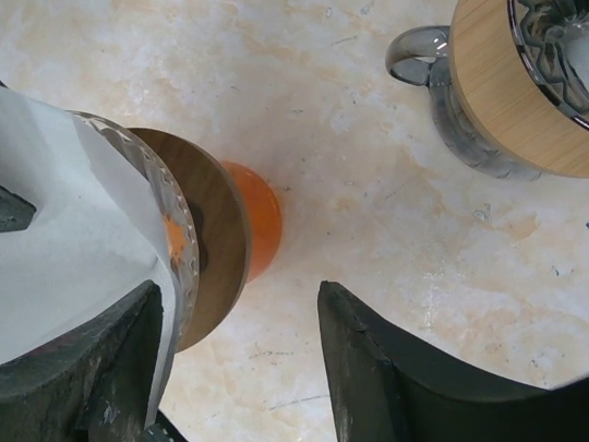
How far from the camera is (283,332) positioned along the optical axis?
13.23 inches

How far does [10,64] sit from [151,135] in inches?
9.61

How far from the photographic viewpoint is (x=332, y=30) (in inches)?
12.64

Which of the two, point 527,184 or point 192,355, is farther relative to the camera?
point 192,355

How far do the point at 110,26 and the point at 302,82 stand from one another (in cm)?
15.1

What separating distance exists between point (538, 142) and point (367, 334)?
0.497 feet

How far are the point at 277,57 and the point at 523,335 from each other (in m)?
0.246

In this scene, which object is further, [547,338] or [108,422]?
[547,338]

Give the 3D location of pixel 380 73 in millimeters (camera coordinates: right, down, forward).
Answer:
(56, -98, 319)

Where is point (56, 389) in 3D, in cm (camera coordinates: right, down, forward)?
(-3.5, 2.4, 6.6)

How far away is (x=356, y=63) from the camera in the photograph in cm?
32.0

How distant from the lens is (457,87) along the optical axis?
215 mm

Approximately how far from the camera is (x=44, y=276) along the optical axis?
0.147 m

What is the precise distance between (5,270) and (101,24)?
0.257 m

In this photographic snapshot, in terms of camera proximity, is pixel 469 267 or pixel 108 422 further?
pixel 469 267

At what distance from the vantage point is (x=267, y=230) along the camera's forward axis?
30.5cm

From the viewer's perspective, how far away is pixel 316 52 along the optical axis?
0.323 metres

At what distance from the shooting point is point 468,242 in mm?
318

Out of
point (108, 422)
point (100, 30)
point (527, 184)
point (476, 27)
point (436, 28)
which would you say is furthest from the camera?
point (100, 30)

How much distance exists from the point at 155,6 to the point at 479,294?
302 mm

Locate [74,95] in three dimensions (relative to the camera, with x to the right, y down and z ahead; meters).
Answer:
(-0.168, -0.096, 0.346)

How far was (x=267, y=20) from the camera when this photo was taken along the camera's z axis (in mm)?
326

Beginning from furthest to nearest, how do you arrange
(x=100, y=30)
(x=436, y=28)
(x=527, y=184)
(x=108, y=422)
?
(x=100, y=30), (x=527, y=184), (x=436, y=28), (x=108, y=422)
